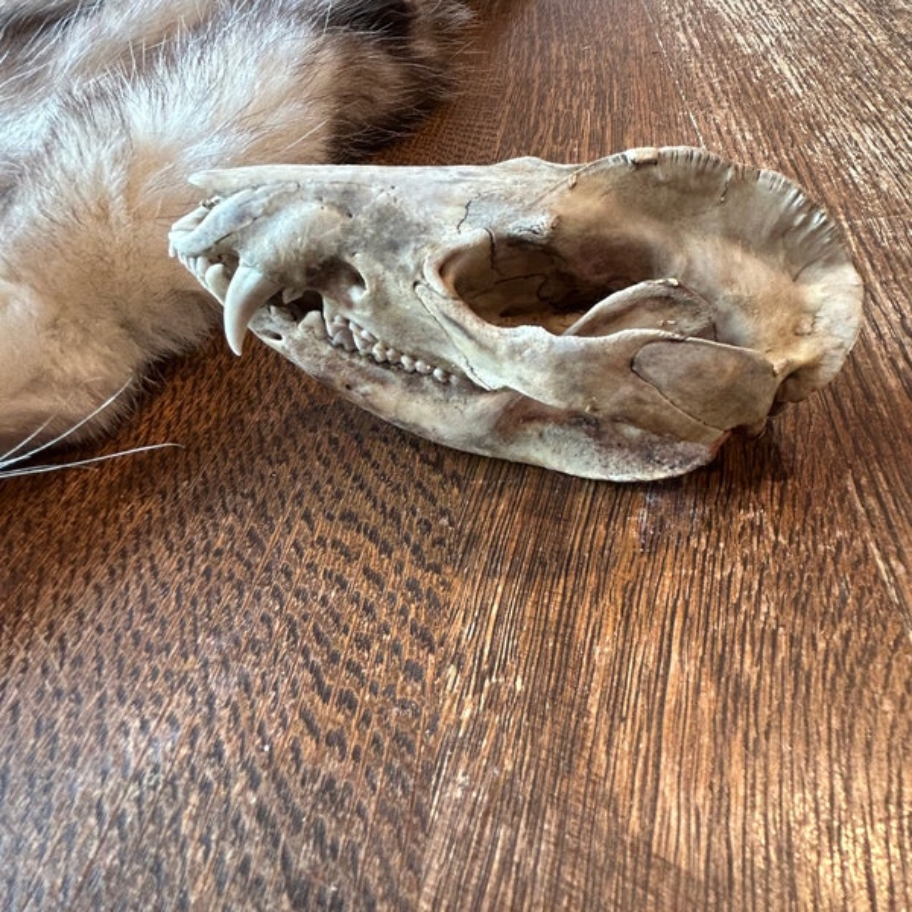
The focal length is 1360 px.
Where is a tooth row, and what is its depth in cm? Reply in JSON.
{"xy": [335, 324], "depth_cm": 22.5}
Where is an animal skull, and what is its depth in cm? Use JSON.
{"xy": [535, 300], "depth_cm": 22.1}
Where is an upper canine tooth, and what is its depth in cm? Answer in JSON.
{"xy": [245, 303], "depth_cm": 21.8}
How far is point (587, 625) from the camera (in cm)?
20.8
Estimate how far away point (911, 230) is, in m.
0.260
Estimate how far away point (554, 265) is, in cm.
21.5
